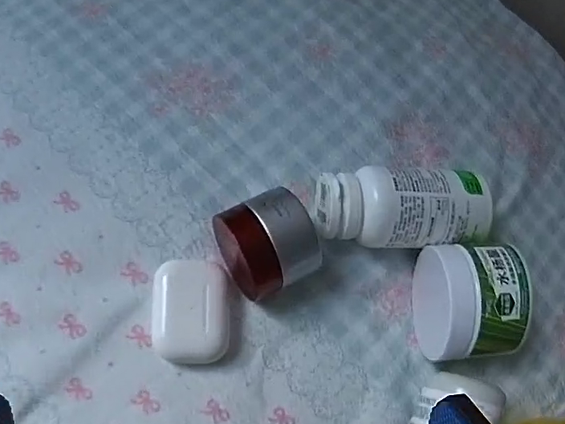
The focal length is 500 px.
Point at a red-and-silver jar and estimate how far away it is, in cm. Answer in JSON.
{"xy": [267, 243], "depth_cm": 25.2}
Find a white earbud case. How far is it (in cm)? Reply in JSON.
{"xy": [189, 311], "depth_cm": 27.1}
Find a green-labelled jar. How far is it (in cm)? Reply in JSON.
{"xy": [472, 302], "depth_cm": 24.2}
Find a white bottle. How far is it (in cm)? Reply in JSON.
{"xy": [407, 206], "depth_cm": 26.4}
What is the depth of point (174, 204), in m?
0.297
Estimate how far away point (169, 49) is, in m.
0.319
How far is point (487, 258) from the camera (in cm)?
25.0
